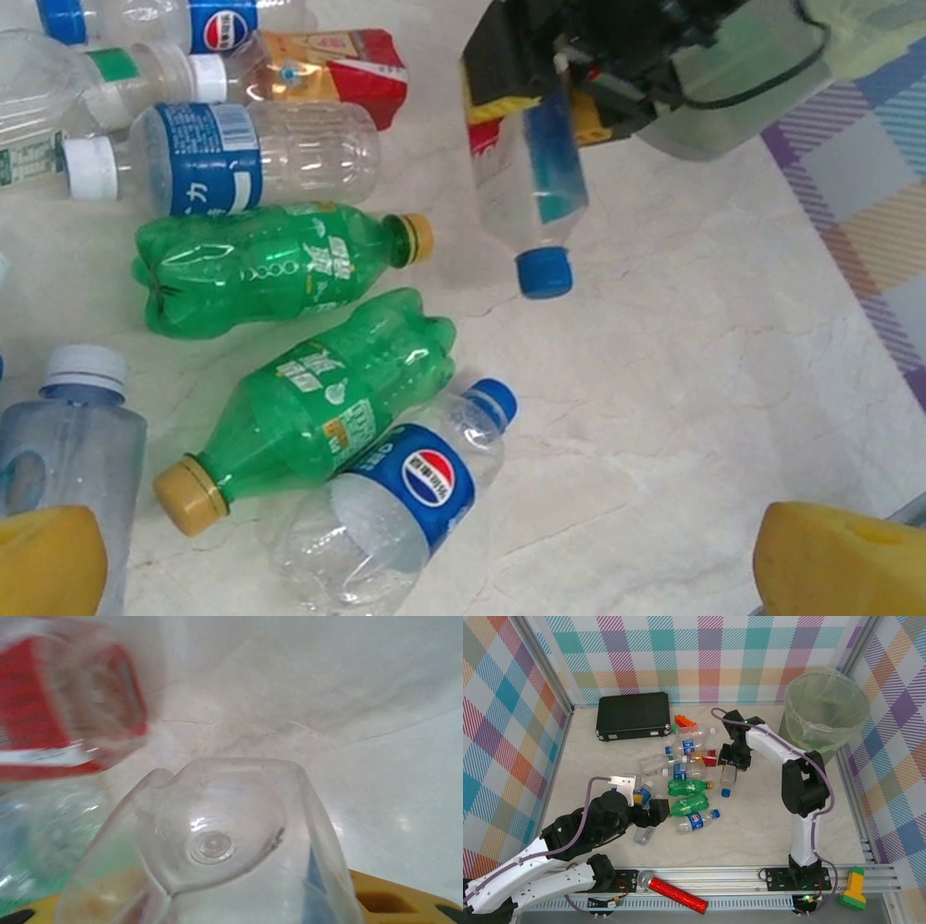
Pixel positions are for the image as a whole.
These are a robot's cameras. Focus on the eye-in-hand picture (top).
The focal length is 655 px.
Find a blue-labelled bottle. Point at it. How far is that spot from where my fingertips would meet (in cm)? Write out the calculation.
Where the fingertips would meet: at (428, 541), depth ~ 9.3 cm
Blue-labelled bottle: at (400, 500), depth ~ 28.7 cm
Ahead = object depth - fingertip depth = 28.7 - 9.3 = 19.4 cm
Right of the fingertips ~ -1.1 cm
Down from the fingertips ~ 5.6 cm
Distance = sqrt(ahead**2 + right**2 + down**2) = sqrt(19.4**2 + (-1.1)**2 + 5.6**2) = 20.2 cm
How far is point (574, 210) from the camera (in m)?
0.35
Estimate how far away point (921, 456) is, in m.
0.58
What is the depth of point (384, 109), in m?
0.42
